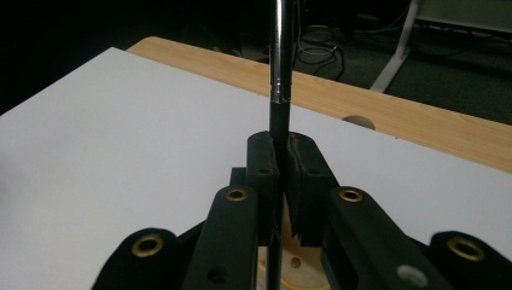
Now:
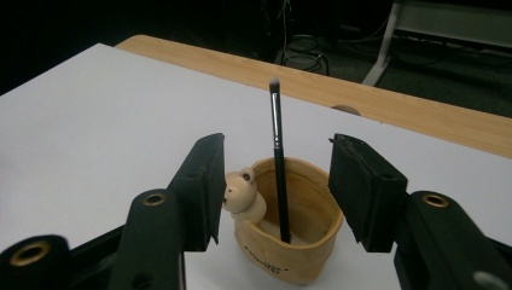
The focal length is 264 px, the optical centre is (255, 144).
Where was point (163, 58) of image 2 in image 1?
[174, 62]
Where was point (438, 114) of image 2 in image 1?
[459, 126]
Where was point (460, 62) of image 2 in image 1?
[486, 52]
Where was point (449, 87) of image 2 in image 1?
[473, 80]
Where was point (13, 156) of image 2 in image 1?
[33, 167]
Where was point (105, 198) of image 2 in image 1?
[118, 214]
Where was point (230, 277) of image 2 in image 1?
out of view
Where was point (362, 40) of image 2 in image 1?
[380, 30]
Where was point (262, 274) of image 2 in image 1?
out of view
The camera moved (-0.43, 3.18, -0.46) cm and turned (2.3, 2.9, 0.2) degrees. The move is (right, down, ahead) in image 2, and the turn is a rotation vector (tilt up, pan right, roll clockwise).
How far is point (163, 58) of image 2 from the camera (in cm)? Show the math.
Same point in image 1: (174, 62)
Lens distortion: small
Corrected for the turn = (174, 62) rotated by (-2.3, -2.9, -0.2) degrees = (160, 73)
Shift in y = 73 - 58 = 15 px
Pixels from centre = 73 - 144 = -71 px
Depth = (focal length * move down - pixels from centre * move ahead) / shift = (264 * 3.18 - (-71) * (-0.46)) / 15 = (839.52 - 32.66) / 15 = 806.86 / 15 = 53.8 cm
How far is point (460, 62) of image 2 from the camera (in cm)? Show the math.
Same point in image 1: (486, 52)
Lens distortion: small
Corrected for the turn = (486, 52) rotated by (-2.3, -2.9, -0.2) degrees = (460, 66)
Shift in y = 66 - 62 = 4 px, too small to triangulate
Estimated depth ≈ 154.9 cm
